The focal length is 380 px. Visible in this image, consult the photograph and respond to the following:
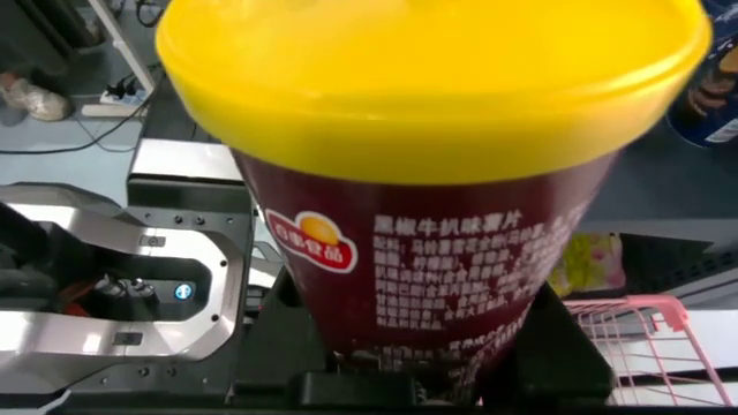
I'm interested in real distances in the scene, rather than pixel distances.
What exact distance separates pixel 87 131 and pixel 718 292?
1884 millimetres

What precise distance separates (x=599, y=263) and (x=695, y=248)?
12.4 cm

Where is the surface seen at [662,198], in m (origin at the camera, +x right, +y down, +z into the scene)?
(0.277, -0.007, 0.357)

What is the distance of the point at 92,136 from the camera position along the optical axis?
1454 mm

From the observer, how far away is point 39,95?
143.2 centimetres

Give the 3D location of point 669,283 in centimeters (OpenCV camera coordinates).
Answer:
(41.3, 10.5, 52.0)

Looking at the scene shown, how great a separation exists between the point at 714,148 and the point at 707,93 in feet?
0.215

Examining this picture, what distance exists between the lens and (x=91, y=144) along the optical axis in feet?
4.736

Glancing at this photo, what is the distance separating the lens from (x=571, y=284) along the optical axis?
0.599m

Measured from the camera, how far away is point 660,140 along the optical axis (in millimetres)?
388

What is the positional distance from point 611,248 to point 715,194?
21.8 centimetres

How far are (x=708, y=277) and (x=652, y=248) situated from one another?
0.070m

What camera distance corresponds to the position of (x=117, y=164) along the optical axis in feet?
4.613

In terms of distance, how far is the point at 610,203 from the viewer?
34.9 cm

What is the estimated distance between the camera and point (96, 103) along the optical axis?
4.883ft

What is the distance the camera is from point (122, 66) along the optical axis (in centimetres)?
155.5

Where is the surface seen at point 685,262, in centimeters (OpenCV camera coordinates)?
(40.9, 7.2, 48.9)
